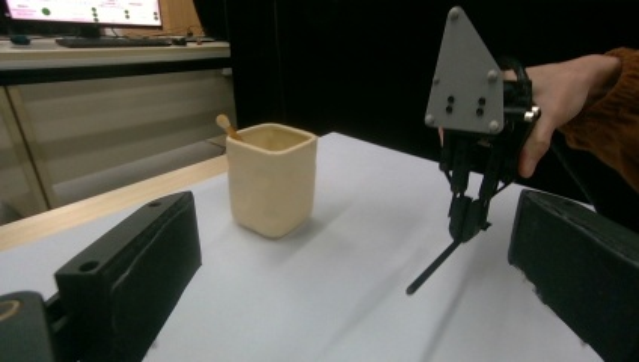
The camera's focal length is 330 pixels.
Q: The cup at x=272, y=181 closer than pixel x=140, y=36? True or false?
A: true
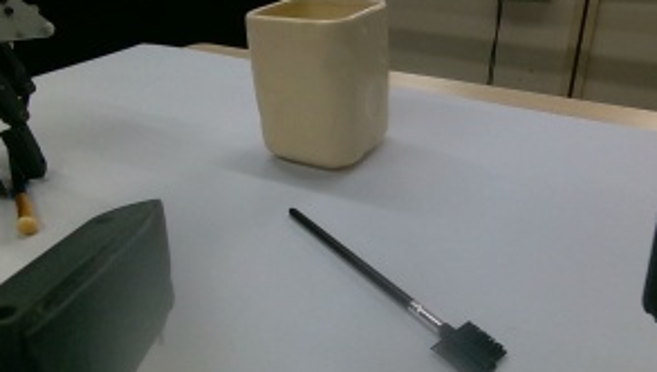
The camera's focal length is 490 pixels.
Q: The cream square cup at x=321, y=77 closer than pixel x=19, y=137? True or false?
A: true
